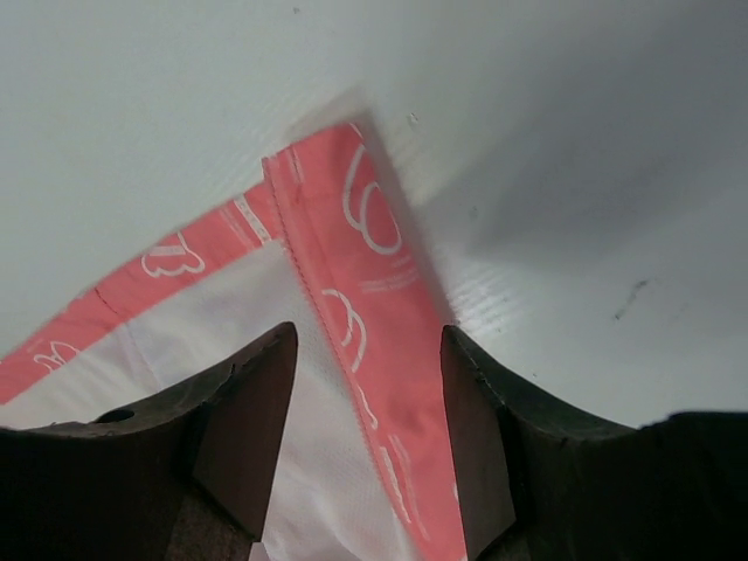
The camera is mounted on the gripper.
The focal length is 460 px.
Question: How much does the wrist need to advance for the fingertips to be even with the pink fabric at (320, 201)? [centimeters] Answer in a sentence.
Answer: The axial distance from the jaws to the pink fabric at (320, 201) is 4.1 cm.

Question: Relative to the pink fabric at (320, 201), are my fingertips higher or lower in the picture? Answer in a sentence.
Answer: The fingertips are lower in the picture.

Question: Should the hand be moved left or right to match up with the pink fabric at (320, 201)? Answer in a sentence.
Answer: With respect to the fingers, the pink fabric at (320, 201) is located on the left.

